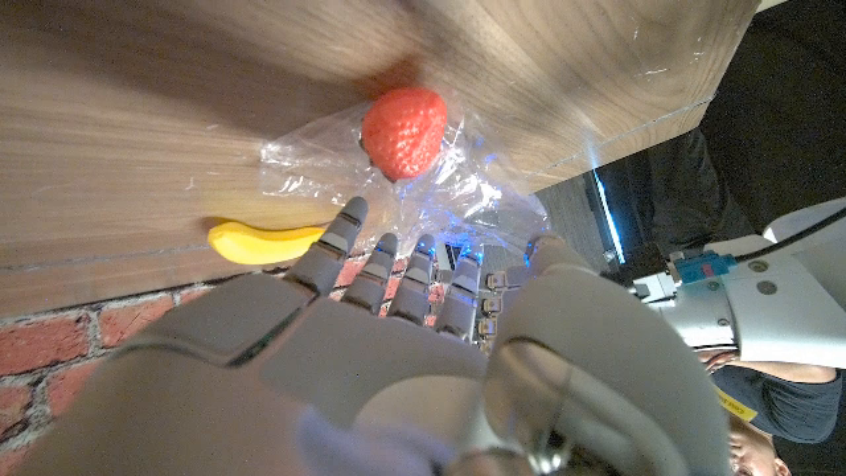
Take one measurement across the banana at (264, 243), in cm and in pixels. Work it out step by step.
Real span: about 3.3 cm
Edges: (263, 263), (265, 231)
Apparent span = sqrt((265 - 263)^2 + (263 - 231)^2) = 32 px
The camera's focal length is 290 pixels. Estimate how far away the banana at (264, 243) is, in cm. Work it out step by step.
Distance = focal length * real span / apparent span = 290 * 3.3 / 32 = 29.9 cm
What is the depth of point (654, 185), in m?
1.16
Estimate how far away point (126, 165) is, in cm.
14.9
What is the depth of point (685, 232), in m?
1.13
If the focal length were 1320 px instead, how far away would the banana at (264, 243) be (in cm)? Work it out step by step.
Distance = focal length * real span / apparent span = 1320 * 3.3 / 32 = 136.1 cm
